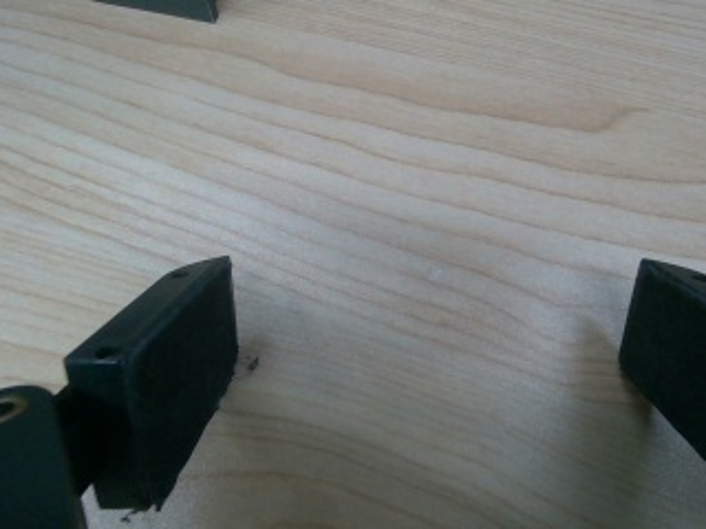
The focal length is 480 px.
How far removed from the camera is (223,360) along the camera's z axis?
9.0 cm

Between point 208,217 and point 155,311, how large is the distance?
55mm

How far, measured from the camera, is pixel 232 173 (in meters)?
0.128

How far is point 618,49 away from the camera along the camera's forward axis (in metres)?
0.141

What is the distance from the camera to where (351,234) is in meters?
0.117

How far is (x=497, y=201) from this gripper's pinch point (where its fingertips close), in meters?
0.032

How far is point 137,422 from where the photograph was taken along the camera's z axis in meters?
0.062

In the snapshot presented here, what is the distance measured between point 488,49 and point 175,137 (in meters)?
0.096

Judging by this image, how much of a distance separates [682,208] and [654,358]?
5.7cm

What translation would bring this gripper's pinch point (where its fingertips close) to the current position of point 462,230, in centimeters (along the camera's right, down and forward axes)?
(1.1, -1.5, 0.4)

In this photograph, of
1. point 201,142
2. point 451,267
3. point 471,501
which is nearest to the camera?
point 471,501

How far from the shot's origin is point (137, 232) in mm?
121

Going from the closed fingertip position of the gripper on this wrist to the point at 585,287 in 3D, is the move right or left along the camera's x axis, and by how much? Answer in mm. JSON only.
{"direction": "right", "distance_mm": 38}

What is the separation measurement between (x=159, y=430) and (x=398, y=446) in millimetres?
47

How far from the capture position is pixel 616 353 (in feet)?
0.328

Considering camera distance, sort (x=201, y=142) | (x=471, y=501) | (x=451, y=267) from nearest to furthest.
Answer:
1. (x=471, y=501)
2. (x=451, y=267)
3. (x=201, y=142)

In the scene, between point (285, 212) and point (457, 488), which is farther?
point (285, 212)

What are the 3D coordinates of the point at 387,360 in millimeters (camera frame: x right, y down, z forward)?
(7, 21, 103)

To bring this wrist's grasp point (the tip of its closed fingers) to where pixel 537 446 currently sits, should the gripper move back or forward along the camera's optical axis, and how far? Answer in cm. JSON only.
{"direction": "back", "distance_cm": 1.9}

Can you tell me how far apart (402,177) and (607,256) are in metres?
0.054

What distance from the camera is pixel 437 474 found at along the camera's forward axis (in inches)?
3.60

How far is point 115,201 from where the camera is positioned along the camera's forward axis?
12.6 cm

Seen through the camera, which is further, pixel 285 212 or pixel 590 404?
pixel 285 212

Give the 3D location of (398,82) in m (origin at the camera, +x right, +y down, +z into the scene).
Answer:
(0.013, -0.053, 0.140)

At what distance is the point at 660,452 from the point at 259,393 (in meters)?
0.081

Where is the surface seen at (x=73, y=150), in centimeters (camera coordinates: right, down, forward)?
(-7.6, -3.1, 13.5)

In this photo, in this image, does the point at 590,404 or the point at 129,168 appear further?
the point at 129,168
